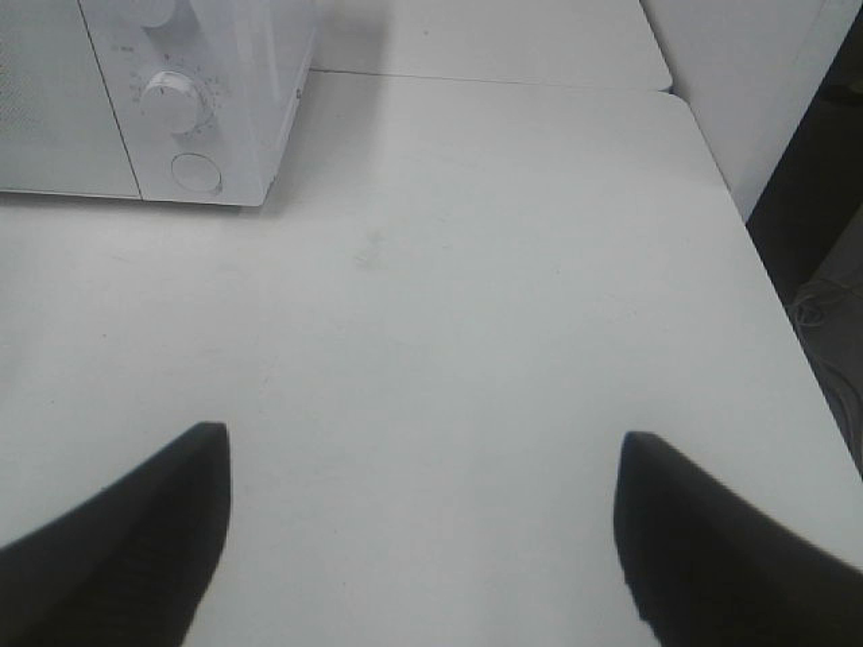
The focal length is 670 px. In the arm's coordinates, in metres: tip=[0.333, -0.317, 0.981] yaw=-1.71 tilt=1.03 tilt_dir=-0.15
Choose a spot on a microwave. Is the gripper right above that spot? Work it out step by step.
Microwave: pixel (139, 100)
Spot straight below the gripper: below the image
Offset right in the image ≈ -0.187 m
Offset up in the image ≈ 0.341 m
Image right, in the arm's axes = (cos(yaw), sin(yaw)) = (cos(-1.71), sin(-1.71)) = (-0.139, -0.990)
Image up, in the arm's axes = (-sin(yaw), cos(yaw)) = (0.990, -0.139)
Move = offset right · image right + offset up · image up = -0.187 · (-0.139, -0.990) + 0.341 · (0.990, -0.139) = (0.364, 0.138) m
Goal = tip + move = (0.333, -0.317) + (0.364, 0.138) = (0.697, -0.179) m
Distance to move = √(0.364² + 0.138²) = 0.389 m
Lined up (within 0.02 m)? 0.389 ≥ 0.02, so no
